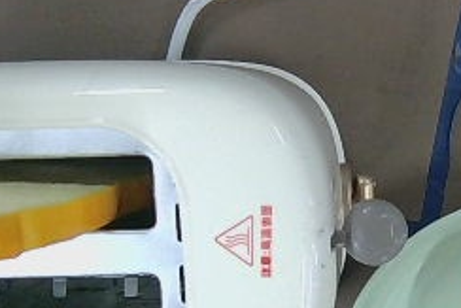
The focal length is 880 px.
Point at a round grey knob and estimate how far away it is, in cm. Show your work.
Position in the image: (375, 227)
Edges: (350, 254), (395, 208)
Span in the image = sqrt((395 - 350)**2 + (254 - 208)**2) = 64 px
Real span ~ 2.3 cm
Depth = focal length * real span / span in the image = 880 * 2.3 / 64 = 31.6 cm
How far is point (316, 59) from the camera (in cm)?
43.5
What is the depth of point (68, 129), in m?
0.29
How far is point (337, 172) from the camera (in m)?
0.32
